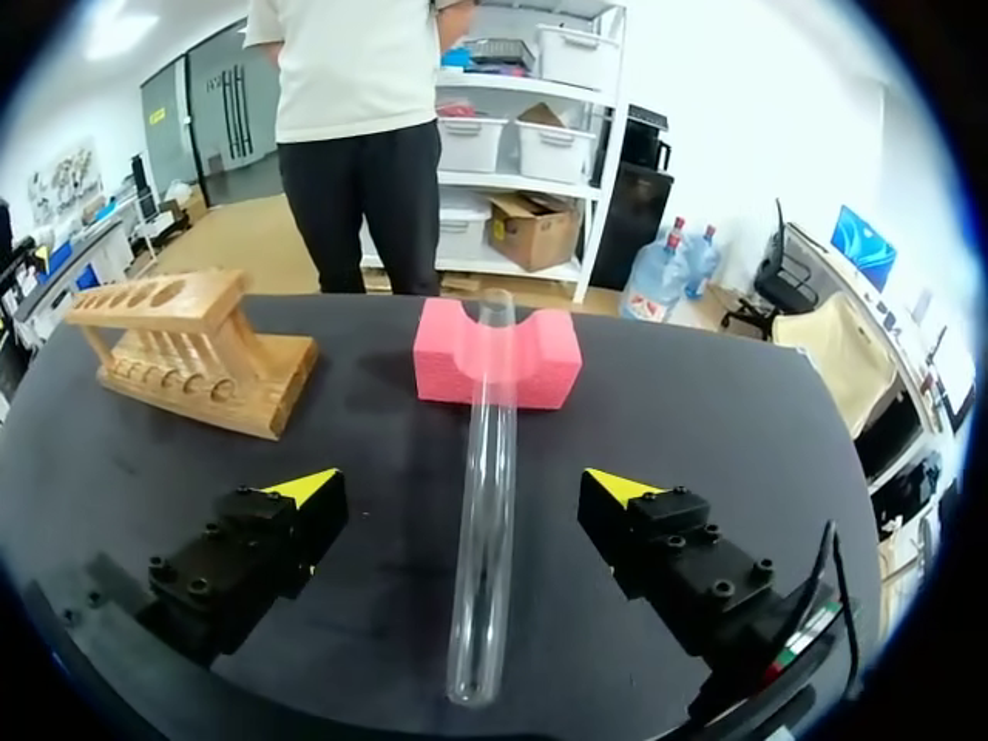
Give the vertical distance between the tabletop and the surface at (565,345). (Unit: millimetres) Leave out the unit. 38
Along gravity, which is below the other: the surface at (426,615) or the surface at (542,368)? surface at (426,615)
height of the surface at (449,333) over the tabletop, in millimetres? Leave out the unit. 37
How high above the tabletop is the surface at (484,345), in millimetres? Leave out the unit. 28
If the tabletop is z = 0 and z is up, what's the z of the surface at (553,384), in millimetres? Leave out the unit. 23
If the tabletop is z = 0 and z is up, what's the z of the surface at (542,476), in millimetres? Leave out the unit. 0
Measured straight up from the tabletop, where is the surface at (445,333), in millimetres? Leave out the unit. 37
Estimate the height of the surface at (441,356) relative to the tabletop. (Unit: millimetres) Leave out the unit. 33
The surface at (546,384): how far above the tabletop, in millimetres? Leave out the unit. 22
